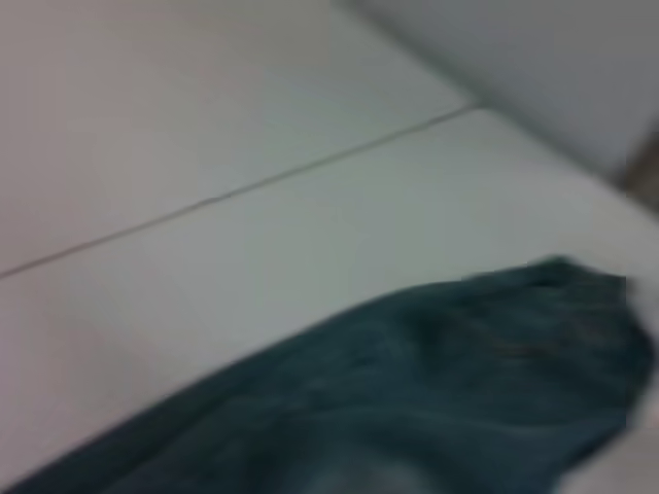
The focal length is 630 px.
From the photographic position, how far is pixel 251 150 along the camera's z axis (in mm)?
561

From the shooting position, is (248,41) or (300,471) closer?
(300,471)

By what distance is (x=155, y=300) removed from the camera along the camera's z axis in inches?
15.72

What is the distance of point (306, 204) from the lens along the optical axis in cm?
53.0

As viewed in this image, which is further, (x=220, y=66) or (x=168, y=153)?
(x=220, y=66)

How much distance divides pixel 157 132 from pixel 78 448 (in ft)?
0.978

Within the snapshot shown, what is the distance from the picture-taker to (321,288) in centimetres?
46.0

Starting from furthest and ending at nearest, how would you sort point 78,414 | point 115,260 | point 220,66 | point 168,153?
point 220,66 > point 168,153 > point 115,260 > point 78,414

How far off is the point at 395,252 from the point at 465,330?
0.094m

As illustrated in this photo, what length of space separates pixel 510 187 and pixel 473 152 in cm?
6.2

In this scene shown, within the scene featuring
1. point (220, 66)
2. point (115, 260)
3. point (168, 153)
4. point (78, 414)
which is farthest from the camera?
point (220, 66)

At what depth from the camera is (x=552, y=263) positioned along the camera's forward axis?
1.881 feet

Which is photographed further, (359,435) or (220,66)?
(220,66)

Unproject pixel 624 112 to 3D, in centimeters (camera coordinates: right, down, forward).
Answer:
(36.5, -16.6, 76.6)

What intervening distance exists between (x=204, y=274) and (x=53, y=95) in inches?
8.82

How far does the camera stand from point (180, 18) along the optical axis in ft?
2.335

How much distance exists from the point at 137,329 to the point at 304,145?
0.282 m

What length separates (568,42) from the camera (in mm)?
779

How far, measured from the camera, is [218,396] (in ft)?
1.164

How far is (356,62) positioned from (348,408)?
20.62 inches

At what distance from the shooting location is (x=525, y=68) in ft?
2.699

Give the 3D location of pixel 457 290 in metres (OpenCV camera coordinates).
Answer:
(0.106, 0.032, 0.495)

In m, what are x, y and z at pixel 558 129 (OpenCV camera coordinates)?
(0.307, -0.157, 0.822)
